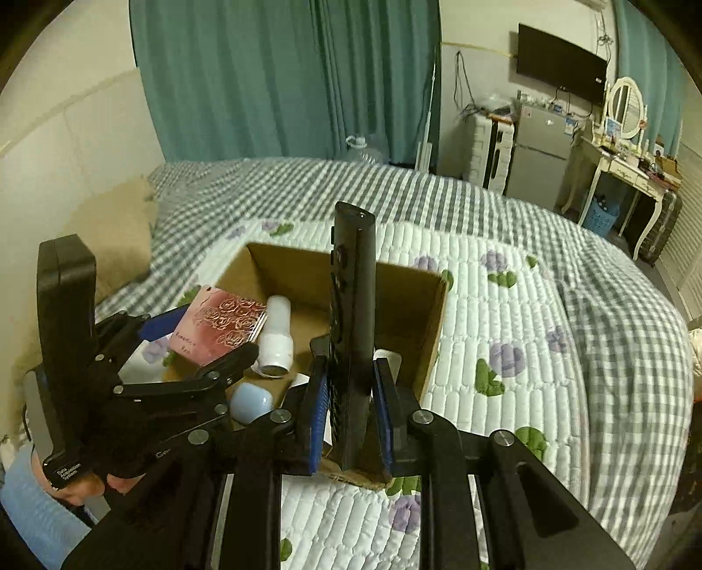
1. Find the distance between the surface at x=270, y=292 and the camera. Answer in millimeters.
354 millimeters
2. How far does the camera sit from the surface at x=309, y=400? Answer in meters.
0.091 meters
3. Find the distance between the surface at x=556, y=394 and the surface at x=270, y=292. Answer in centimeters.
36.5 centimeters
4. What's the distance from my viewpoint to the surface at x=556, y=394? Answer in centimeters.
19.9 centimeters
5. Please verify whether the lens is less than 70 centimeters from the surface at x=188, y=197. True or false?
true
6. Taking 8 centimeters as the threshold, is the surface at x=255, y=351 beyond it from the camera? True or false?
true
